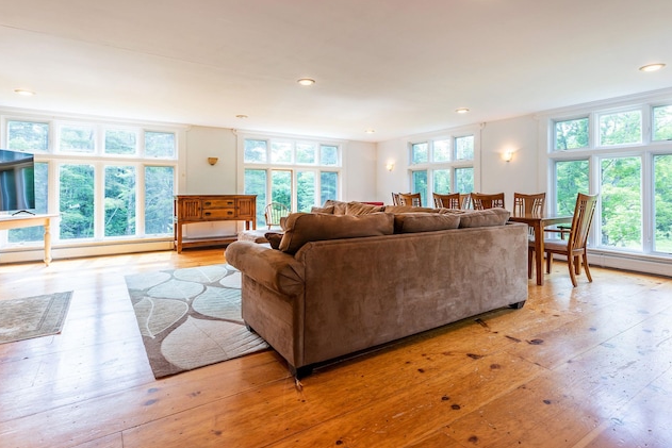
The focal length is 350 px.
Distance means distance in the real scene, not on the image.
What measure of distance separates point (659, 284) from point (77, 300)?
6222mm

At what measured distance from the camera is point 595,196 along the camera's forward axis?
153 inches

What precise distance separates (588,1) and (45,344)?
4341 millimetres

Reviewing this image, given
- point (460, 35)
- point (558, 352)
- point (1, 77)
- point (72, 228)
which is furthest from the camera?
point (72, 228)

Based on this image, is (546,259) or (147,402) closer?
(147,402)

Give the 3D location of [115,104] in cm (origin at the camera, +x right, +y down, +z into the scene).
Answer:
(-314, -170, 498)

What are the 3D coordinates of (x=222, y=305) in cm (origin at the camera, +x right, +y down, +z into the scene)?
(-105, 75, 322)

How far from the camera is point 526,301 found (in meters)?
3.41

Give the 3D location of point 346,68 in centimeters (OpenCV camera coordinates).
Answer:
(11, -157, 354)

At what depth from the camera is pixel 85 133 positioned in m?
5.79

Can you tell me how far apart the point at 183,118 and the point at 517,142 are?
565cm

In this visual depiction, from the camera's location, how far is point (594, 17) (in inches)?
99.4

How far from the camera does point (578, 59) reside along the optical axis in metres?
3.31

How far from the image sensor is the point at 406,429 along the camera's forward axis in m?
1.54

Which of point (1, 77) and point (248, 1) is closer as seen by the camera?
point (248, 1)

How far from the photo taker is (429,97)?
15.3 ft

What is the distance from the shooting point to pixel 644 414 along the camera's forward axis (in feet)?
5.37

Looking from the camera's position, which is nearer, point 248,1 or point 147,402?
point 147,402

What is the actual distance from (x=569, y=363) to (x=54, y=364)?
3134 mm

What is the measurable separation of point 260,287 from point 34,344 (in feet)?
5.39

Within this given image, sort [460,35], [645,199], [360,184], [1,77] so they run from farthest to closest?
[360,184]
[645,199]
[1,77]
[460,35]

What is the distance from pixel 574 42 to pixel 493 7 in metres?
1.07

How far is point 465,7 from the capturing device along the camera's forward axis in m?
2.39
